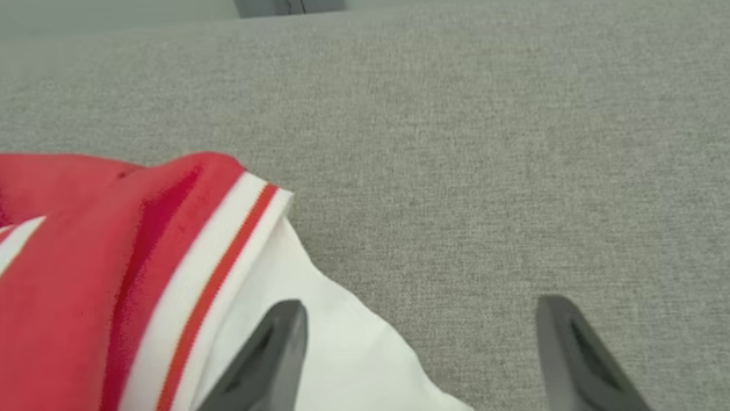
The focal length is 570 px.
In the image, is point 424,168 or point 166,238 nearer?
point 166,238

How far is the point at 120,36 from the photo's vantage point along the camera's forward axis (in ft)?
1.008

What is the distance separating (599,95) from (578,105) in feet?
0.034

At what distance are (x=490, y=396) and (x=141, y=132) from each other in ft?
0.584

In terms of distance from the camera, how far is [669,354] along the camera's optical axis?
16.0 cm

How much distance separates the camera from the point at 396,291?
185 millimetres

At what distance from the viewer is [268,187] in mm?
169

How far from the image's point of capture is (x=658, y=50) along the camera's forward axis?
24.2 centimetres

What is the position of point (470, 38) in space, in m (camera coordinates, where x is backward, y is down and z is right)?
(-0.265, -0.074, 0.048)

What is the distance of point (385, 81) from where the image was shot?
25.1 centimetres

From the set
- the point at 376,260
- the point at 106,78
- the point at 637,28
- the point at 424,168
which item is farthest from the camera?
the point at 106,78

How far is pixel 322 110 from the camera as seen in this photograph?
0.244 meters

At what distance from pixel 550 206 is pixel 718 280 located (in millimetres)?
58

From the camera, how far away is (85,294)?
0.138 meters

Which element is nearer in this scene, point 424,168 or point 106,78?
point 424,168

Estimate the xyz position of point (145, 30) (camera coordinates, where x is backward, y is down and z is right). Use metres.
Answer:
(-0.308, -0.088, -0.110)

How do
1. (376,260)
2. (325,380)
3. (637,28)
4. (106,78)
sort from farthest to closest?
(106,78) > (637,28) > (376,260) > (325,380)

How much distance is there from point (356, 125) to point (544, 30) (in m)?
0.099

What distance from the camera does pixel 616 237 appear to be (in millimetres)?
187

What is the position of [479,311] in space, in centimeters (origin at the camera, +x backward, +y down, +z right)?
(-17.6, 3.4, 3.7)

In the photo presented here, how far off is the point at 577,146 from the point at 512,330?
0.081 metres

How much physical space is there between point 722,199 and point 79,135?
25.2cm

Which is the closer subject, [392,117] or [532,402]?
[532,402]
